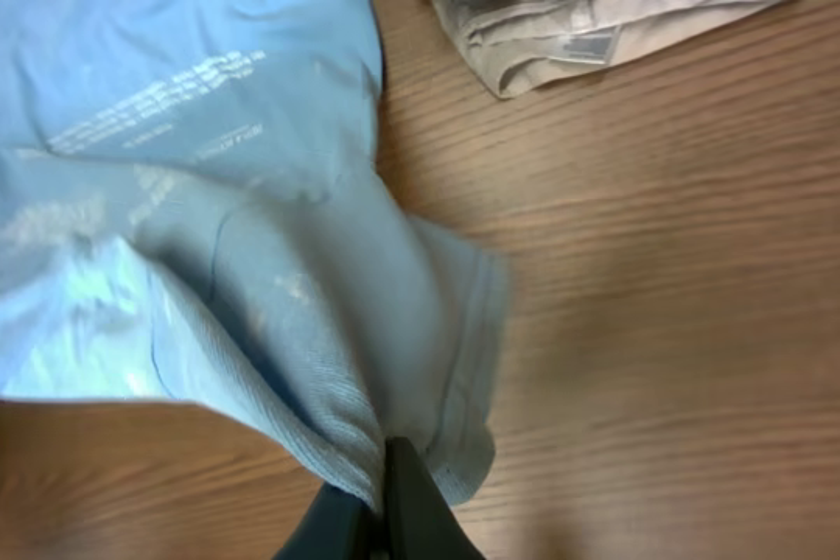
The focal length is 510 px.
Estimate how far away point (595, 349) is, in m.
0.366
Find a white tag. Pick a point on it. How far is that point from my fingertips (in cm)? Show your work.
Where the fingertips would meet: at (377, 463), depth ≈ 9.5 cm
White tag: at (588, 47), depth ≈ 32.4 cm
Forward = object depth − fingertip depth = 32.4 − 9.5 = 22.9 cm
Right of the fingertips ≈ 13.6 cm
Down from the fingertips ≈ -18.4 cm
Total distance = √(forward² + right² + down²) = √(22.9² + 13.6² + (-18.4)²) = 32.4 cm
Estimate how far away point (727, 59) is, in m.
0.323
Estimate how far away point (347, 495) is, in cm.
6.9
